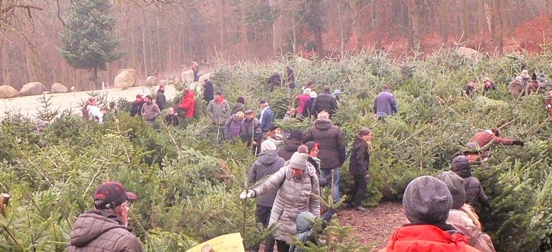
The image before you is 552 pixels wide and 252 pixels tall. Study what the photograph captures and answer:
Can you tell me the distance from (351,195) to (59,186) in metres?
5.46

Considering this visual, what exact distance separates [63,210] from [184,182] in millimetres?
3043

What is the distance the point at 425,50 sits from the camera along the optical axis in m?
45.5

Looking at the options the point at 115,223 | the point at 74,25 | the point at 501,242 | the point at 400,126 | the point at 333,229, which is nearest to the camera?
the point at 115,223

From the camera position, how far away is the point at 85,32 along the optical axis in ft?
139

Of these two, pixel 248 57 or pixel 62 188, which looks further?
pixel 248 57

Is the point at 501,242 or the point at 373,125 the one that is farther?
the point at 373,125

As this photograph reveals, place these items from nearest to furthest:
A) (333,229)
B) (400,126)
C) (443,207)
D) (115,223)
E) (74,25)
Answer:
(443,207), (115,223), (333,229), (400,126), (74,25)

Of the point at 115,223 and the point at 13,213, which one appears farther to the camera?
the point at 13,213

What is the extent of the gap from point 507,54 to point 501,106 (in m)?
9.15

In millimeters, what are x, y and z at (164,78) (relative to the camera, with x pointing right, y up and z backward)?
(-7665, 3239, -47202)

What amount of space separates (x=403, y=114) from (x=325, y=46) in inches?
1431

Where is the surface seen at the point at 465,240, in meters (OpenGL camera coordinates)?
(0.85, -0.51, -3.15)

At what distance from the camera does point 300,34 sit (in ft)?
165

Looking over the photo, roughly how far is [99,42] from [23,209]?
38.7 m

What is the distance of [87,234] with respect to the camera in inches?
154

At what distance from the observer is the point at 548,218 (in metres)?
7.87

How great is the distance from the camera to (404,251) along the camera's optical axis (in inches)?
119

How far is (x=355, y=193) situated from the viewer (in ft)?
37.8

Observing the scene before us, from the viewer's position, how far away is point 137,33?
170 feet

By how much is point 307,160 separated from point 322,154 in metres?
2.77

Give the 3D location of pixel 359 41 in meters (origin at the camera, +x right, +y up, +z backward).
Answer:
(5.61, 5.68, -47.50)

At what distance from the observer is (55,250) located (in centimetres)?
485
